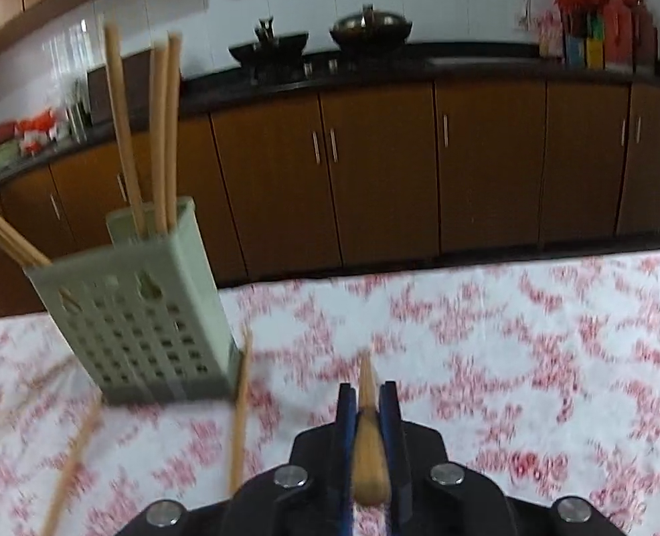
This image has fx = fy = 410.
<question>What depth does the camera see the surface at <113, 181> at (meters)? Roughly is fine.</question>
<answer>1.41 meters</answer>
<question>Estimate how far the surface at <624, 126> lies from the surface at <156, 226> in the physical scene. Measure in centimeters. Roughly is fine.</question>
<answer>167 centimeters</answer>
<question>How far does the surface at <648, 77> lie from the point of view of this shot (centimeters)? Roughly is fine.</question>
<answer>115 centimeters</answer>
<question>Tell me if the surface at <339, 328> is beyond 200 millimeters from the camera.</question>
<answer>yes</answer>
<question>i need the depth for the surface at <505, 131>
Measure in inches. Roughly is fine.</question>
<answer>51 inches</answer>
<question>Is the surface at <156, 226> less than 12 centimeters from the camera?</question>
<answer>no</answer>
